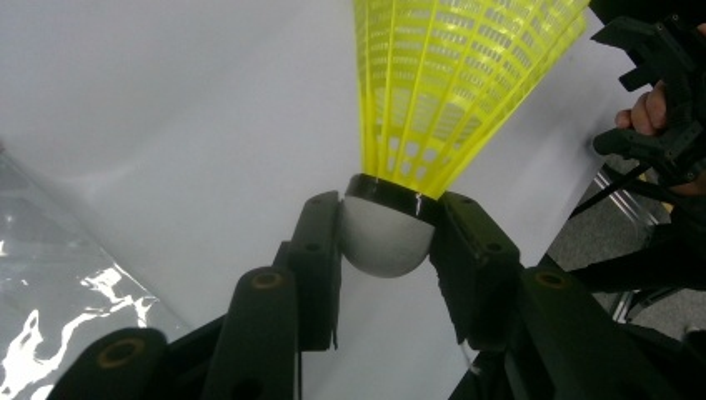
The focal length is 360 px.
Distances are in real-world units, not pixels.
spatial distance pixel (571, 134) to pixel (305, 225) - 41.4 cm
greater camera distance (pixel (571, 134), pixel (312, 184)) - Pixel (571, 134)
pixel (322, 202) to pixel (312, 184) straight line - 20.2 cm
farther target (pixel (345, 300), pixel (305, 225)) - Pixel (345, 300)
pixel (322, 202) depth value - 9.9 cm
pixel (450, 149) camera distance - 8.7 cm
